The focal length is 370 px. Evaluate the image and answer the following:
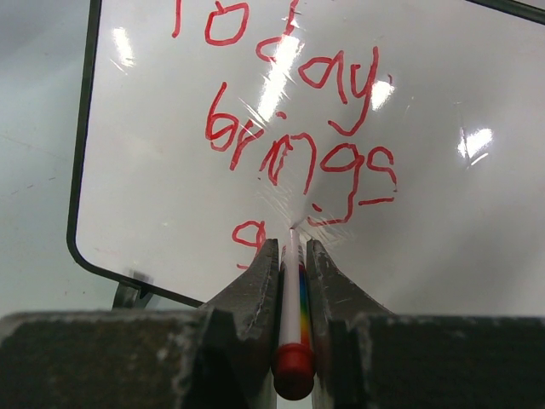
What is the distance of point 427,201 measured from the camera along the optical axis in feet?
0.62

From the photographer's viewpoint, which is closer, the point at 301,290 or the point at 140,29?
the point at 301,290

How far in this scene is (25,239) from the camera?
0.882 ft

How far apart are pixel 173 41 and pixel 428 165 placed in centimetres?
14.6

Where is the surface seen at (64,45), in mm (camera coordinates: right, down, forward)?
(-202, -155, 367)

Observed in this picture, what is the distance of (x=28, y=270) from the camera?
258 mm

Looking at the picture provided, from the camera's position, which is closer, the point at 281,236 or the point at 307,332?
the point at 307,332

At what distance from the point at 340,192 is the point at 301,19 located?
0.291 ft

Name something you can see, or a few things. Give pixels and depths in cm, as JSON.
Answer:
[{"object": "whiteboard", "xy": [485, 213], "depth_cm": 18.6}, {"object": "white marker", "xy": [293, 298], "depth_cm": 9.9}]

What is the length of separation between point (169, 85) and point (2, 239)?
0.578 feet

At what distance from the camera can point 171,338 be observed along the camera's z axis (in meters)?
0.04

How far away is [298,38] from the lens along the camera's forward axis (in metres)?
0.18

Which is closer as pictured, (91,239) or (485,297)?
(485,297)

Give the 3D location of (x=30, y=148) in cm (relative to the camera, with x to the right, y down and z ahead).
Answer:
(-19.5, -4.5, 30.7)

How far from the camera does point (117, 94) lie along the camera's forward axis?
203 millimetres

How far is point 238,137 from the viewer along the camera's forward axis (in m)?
0.20

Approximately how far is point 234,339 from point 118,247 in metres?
0.21

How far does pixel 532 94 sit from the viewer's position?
0.547ft
